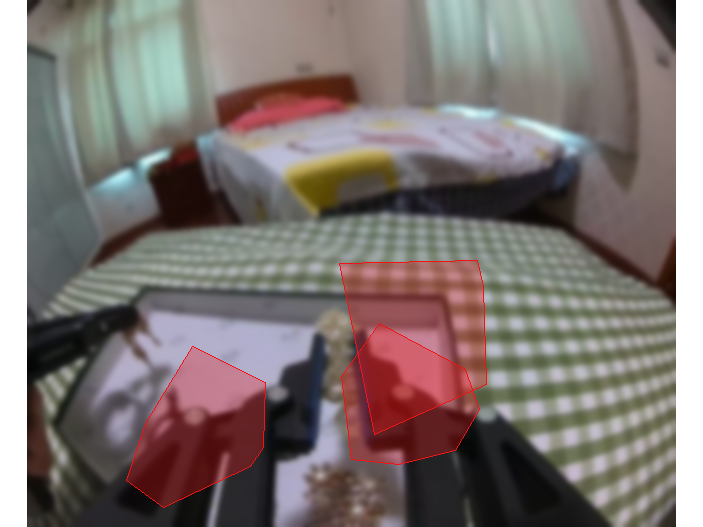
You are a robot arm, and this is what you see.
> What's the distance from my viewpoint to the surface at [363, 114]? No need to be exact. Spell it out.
one thousand three hundred eighty-six millimetres
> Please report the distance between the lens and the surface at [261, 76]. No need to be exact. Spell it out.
one thousand nine hundred sixty-one millimetres
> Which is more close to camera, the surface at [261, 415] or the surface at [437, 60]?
the surface at [261, 415]
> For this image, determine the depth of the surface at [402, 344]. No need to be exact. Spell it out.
two hundred nine millimetres
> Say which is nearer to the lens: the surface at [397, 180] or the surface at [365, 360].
the surface at [365, 360]
